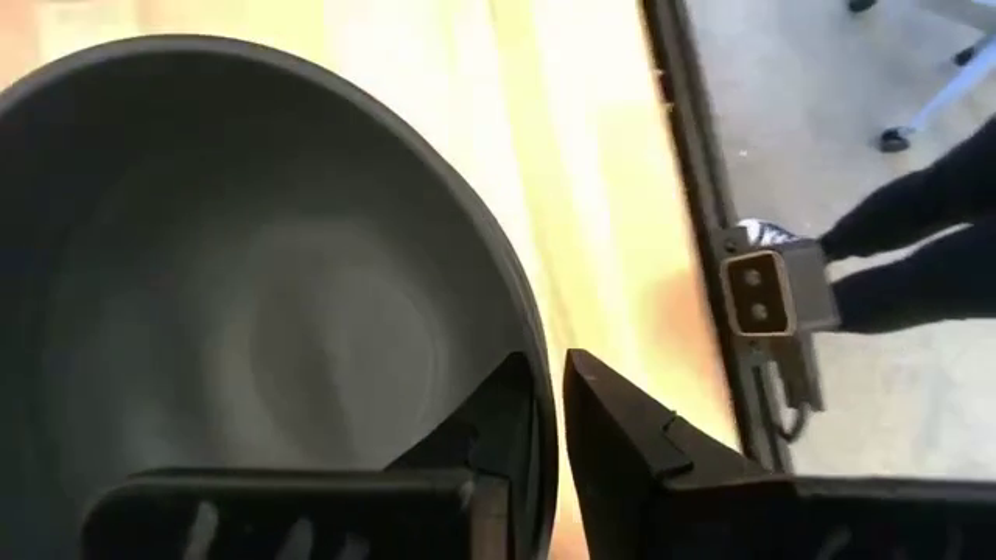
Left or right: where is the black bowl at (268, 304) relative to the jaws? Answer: Left.
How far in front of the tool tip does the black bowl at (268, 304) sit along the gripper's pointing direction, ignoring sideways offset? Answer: 3.5 cm.
